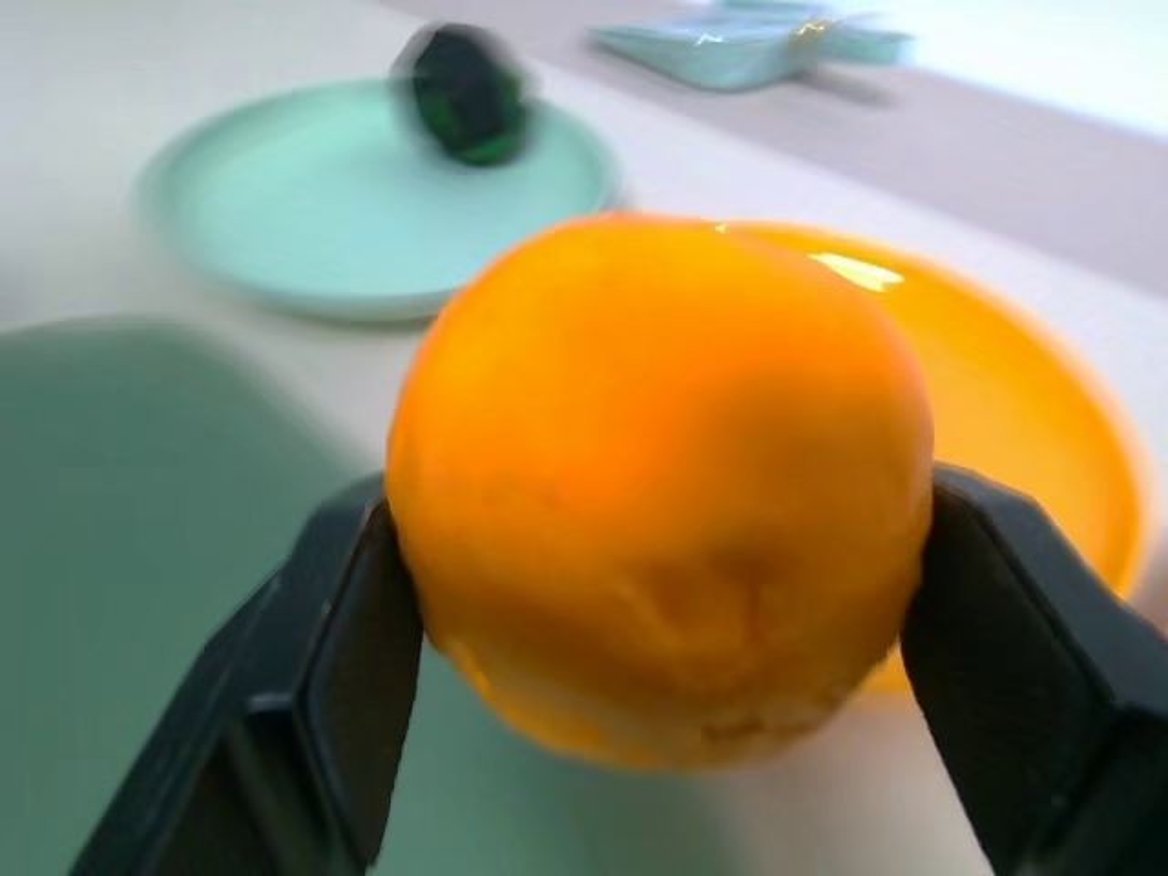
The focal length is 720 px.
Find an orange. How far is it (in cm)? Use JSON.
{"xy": [659, 466], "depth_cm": 6.6}
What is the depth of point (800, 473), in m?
0.067
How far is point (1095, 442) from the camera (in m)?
0.223
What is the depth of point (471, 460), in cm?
6.9
